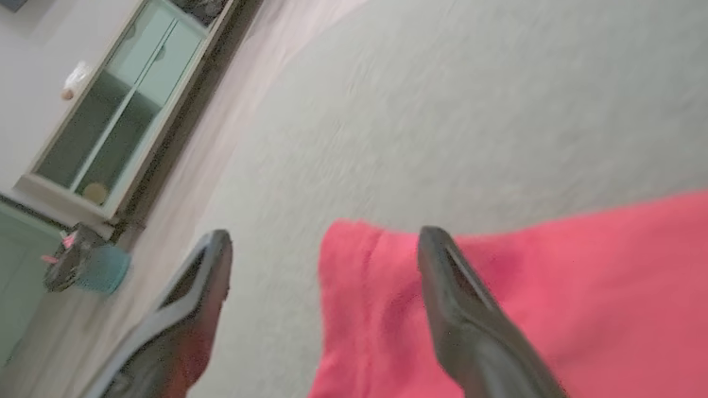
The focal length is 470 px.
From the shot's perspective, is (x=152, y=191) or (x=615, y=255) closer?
(x=615, y=255)

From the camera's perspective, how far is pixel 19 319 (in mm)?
2227

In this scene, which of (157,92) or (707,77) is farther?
(157,92)

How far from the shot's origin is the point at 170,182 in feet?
6.63

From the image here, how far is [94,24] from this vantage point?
209.5 centimetres

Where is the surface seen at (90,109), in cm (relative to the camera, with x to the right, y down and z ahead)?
(-126.0, -42.6, 211.3)

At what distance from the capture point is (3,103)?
189.6cm

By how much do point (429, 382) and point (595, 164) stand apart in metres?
0.10

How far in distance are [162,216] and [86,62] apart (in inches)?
34.84

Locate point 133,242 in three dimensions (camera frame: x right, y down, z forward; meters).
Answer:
(-0.972, 0.196, 2.014)

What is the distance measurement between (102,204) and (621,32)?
2.32 m

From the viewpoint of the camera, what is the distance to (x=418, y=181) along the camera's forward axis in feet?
0.80

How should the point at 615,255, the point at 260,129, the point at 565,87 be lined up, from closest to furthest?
the point at 615,255 < the point at 565,87 < the point at 260,129

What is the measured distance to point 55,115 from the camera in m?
2.02

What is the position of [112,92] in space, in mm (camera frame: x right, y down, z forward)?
(-1109, -487, 2031)

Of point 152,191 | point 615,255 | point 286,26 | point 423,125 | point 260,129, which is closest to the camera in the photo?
point 615,255

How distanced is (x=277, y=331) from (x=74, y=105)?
216.6 centimetres

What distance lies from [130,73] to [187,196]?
0.65 m

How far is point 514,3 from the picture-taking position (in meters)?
0.26

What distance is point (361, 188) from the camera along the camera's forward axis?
278mm

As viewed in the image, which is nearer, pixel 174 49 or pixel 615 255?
pixel 615 255

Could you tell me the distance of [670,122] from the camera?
0.539 feet

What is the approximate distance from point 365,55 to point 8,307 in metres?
2.61
